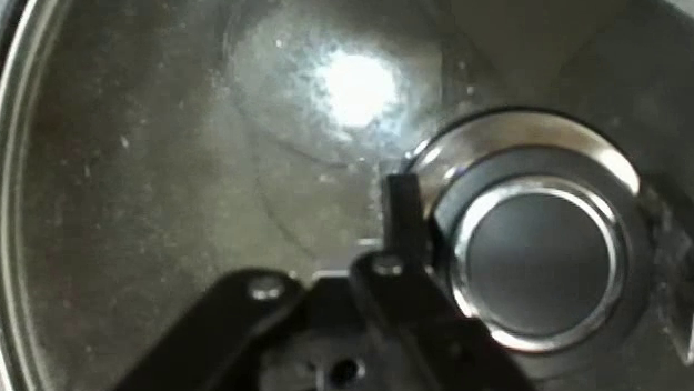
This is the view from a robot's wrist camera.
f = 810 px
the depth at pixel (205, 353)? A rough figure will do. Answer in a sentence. Relative to the camera, pixel (205, 353) sits at a depth of 11 cm.
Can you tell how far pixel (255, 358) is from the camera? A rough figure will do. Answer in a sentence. The z-distance from the camera to pixel (255, 358) is 11 cm.
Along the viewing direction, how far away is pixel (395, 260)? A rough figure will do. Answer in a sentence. Looking through the camera, pixel (395, 260) is about 13 cm away.
